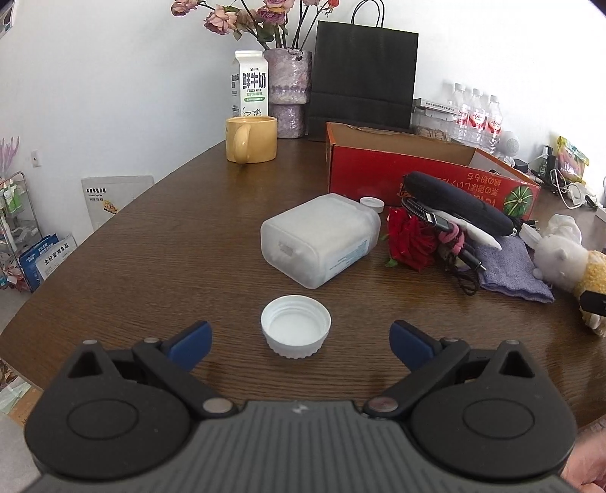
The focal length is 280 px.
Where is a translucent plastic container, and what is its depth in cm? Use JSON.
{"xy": [320, 237], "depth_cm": 20.2}
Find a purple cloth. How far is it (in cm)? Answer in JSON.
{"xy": [511, 267], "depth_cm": 22.5}
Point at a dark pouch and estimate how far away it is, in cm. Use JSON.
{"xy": [460, 203], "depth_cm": 22.6}
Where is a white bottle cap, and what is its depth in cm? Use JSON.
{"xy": [295, 326], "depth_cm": 16.4}
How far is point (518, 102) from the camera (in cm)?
59.9
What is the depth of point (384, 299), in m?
0.202
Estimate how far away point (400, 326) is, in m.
0.125
